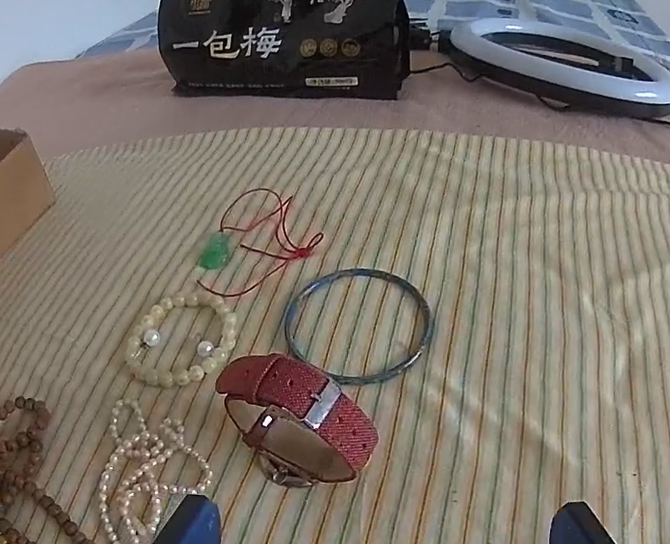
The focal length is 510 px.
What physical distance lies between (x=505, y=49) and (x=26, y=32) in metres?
0.727

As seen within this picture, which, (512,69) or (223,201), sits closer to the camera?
(223,201)

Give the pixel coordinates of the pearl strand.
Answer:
(143, 476)

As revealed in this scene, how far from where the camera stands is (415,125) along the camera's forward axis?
402 mm

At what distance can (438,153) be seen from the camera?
0.358 metres

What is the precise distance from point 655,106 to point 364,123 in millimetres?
273

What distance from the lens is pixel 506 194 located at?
1.023ft

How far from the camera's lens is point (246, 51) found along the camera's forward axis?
17.47 inches

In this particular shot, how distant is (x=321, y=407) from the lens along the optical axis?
16.5 centimetres

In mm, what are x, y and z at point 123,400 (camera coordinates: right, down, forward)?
(-103, 58, 227)

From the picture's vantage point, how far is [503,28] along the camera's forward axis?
550 millimetres

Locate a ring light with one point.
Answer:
[567,62]

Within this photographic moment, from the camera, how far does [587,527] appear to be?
8.1 centimetres

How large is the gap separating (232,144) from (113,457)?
260 mm

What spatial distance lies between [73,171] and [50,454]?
27.6cm

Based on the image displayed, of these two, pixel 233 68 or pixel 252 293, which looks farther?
pixel 233 68

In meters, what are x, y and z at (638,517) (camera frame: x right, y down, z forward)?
(0.122, 0.095, 0.163)

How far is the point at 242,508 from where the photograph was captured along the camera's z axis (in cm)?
18.7

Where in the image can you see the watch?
(305, 412)

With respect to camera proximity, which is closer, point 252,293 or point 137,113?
point 252,293
